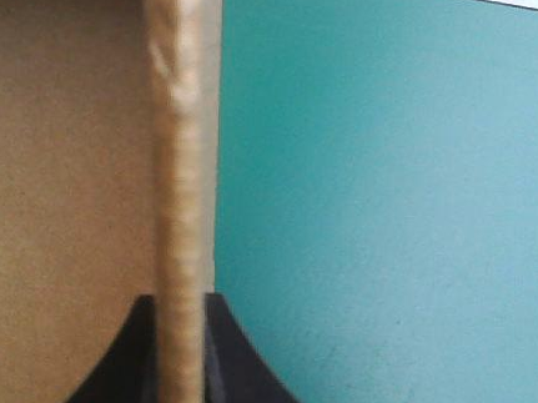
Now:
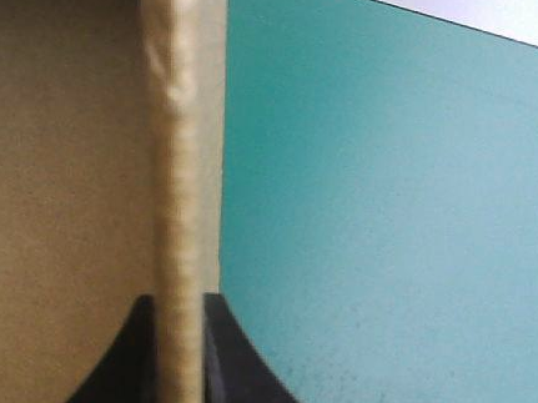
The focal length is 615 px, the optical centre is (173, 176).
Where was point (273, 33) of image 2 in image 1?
[269, 25]
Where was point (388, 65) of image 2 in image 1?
[384, 45]
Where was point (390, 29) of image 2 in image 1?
[385, 9]
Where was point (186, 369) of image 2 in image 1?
moved
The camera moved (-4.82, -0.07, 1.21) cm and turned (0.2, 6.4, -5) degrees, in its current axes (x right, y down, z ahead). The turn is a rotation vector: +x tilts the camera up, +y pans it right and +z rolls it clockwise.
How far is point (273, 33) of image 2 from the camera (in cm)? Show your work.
In image 1: (269, 25)
Lens distortion: small
Corrected for the turn = (269, 25) rotated by (-0.2, -6.4, 5) degrees = (212, 35)
Parallax in x = 212 - 273 = -61 px
Pixels from centre = 212 - 173 = 39 px
Depth = (focal length * move right - pixels from centre * move ahead) / parallax = (615 * (-4.82) - 39 * 1.21) / (-61) = (-2964.3 - 47.19) / (-61) = -3011.49 / (-61) = 49.4 cm
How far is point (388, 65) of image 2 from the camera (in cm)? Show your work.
In image 1: (384, 45)
Lens distortion: small
Corrected for the turn = (384, 45) rotated by (-0.2, -6.4, 5) degrees = (320, 67)
Parallax in x = 320 - 388 = -68 px
Pixels from centre = 320 - 173 = 147 px
Depth = (focal length * move right - pixels from centre * move ahead) / parallax = (615 * (-4.82) - 147 * 1.21) / (-68) = (-2964.3 - 177.87) / (-68) = -3142.17 / (-68) = 46.2 cm
